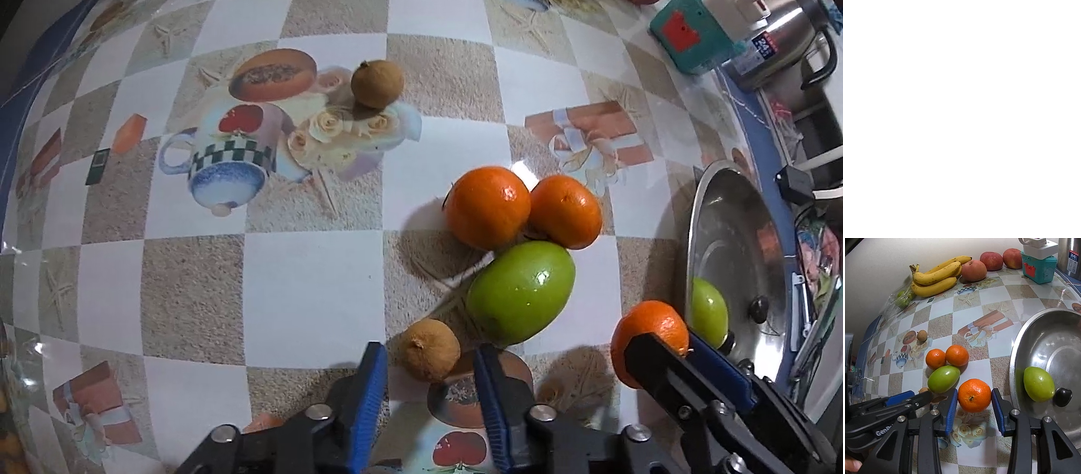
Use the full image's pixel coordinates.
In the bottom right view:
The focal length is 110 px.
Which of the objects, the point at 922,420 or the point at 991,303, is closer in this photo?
the point at 922,420

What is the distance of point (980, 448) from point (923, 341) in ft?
0.798

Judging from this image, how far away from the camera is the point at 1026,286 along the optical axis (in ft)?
0.666

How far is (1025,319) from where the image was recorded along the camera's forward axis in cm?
17.4

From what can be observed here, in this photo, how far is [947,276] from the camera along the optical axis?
266mm

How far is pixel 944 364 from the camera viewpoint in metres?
0.189

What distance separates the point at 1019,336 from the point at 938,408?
133 millimetres

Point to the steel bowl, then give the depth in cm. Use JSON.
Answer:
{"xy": [1019, 350], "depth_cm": 13.4}

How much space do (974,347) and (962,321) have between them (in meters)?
0.066

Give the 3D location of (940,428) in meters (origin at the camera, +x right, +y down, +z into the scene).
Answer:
(-0.016, 0.049, 0.063)

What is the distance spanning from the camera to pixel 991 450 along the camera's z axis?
11.9cm

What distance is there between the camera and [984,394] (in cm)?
10.8

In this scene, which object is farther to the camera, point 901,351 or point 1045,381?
point 901,351

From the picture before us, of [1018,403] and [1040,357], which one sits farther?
[1040,357]

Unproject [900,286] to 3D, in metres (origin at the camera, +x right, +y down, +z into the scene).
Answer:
(-0.296, -0.322, 0.385)

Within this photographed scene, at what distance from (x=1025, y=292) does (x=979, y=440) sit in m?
0.309

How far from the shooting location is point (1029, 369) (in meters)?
0.125

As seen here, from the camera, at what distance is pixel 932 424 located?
0.063m
